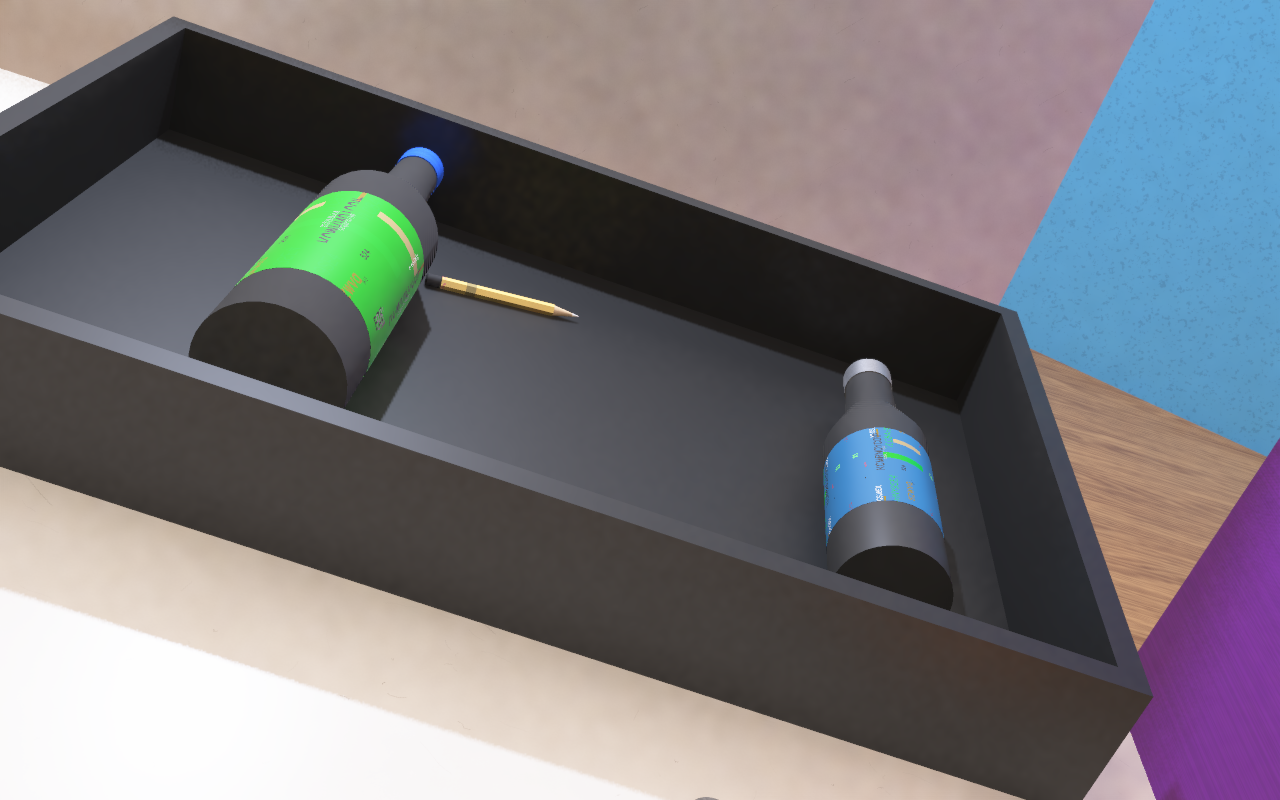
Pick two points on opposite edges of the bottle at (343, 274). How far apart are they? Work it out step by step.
Actual size ≈ 7.1 cm
Edges: (281, 236), (402, 310)
Size in the image = √((402 − 281)² + (310 − 236)²) = 142 px
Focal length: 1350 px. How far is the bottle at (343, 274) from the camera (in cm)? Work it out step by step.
Distance from the camera = focal length × actual size ÷ size in the image = 1350 × 7.1 ÷ 142 = 67.5 cm
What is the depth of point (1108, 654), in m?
0.60
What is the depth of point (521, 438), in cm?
73.0
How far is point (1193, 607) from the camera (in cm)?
106.2
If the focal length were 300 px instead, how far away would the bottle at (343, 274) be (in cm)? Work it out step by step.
Distance from the camera = focal length × actual size ÷ size in the image = 300 × 7.1 ÷ 142 = 15.0 cm
